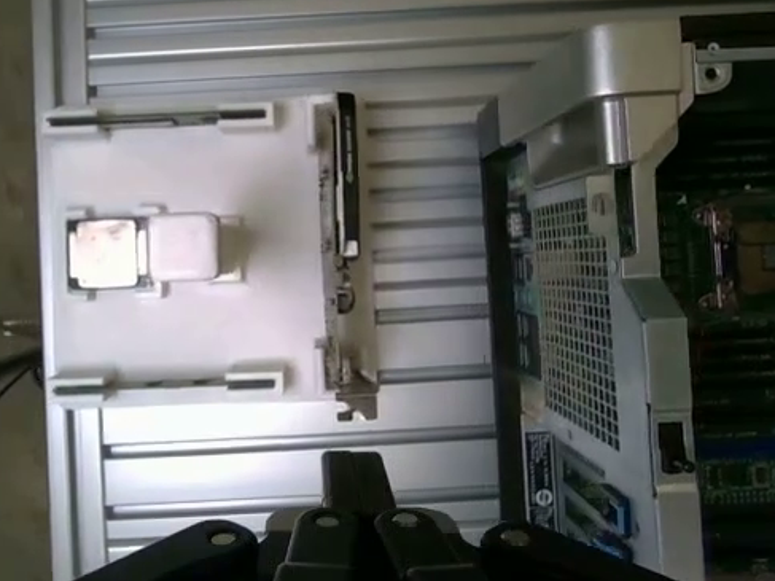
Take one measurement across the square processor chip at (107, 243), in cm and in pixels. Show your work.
Real size ~ 4.4 cm
Edges: (107, 218), (107, 288)
Apparent size = 288 - 218 = 70 px
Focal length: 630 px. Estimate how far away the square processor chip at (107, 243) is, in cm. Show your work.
Distance from the camera = focal length * real size / apparent size = 630 * 4.4 / 70 = 39.6 cm
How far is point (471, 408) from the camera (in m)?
0.409
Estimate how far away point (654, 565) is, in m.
0.241
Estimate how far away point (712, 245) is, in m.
0.390
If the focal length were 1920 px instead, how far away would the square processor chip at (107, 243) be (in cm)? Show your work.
Distance from the camera = focal length * real size / apparent size = 1920 * 4.4 / 70 = 120.7 cm
